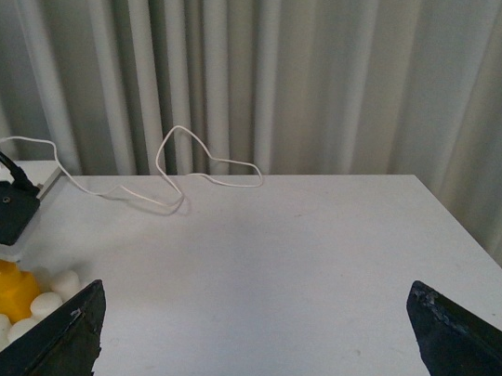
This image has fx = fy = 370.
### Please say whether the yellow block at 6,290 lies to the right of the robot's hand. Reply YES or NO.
NO.

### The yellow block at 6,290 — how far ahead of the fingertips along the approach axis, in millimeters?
Something like 153 millimeters.

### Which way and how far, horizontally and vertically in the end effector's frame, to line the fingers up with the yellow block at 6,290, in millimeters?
Go 184 millimeters left and 143 millimeters down.

